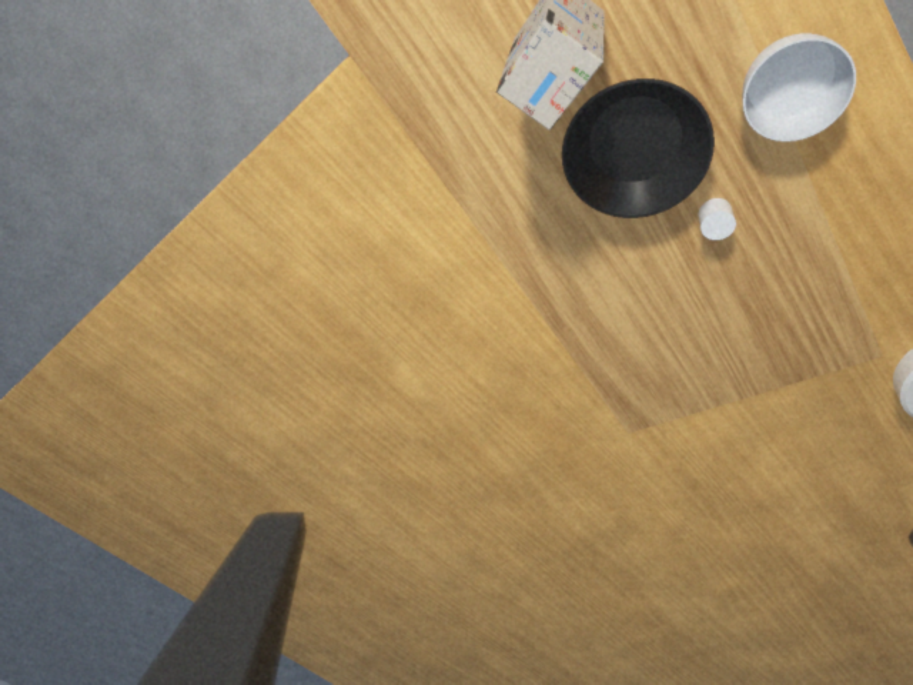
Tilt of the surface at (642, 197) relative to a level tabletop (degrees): 50
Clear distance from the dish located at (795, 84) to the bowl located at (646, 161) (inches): 0.7
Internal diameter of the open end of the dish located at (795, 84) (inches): 2.3
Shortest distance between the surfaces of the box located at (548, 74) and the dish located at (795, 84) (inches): 3.6
